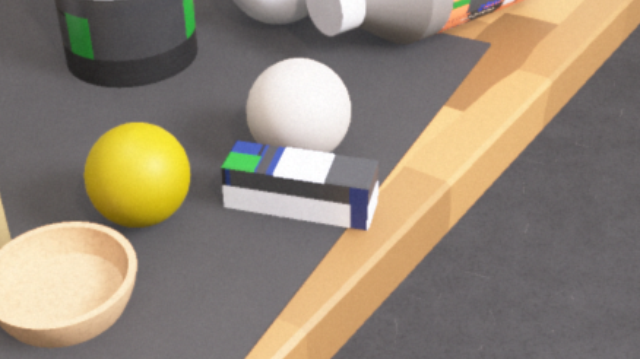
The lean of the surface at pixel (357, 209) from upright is 0°.
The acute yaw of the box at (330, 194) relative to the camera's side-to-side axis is 14°.
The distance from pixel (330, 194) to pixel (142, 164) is 70 mm.
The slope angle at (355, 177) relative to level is 1°.
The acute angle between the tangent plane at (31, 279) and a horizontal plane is 0°.
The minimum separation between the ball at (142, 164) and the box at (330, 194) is 12 mm.
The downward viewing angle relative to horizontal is 37°.
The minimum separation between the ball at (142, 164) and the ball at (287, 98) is 32 mm.
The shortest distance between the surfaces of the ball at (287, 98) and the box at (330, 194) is 4 mm.
